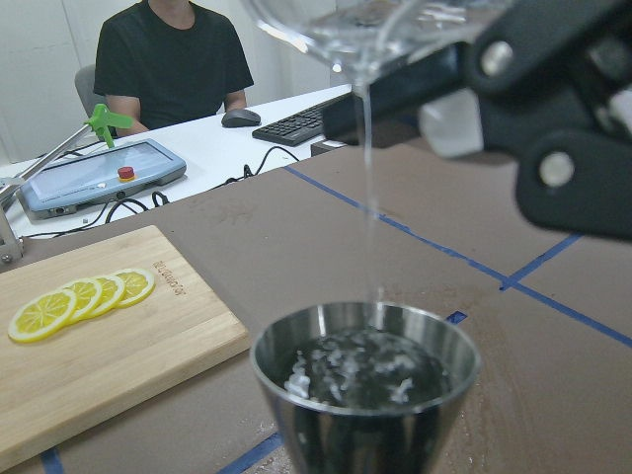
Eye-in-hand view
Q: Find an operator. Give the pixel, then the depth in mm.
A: (x=173, y=59), 1463 mm
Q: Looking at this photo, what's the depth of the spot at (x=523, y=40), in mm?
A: 75 mm
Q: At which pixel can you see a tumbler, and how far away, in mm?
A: (x=375, y=24), 95 mm
